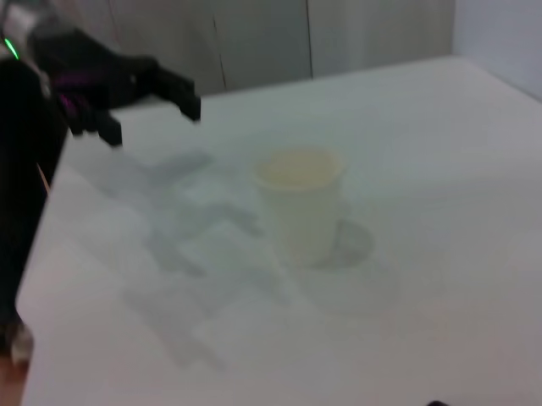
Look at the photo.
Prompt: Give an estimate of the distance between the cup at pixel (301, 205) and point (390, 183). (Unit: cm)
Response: 17.3 centimeters

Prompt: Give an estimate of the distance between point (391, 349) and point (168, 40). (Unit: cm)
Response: 164.6 centimeters

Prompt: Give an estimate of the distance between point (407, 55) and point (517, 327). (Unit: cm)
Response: 120.0 centimeters

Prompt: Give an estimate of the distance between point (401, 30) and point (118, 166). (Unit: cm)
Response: 105.7 centimeters

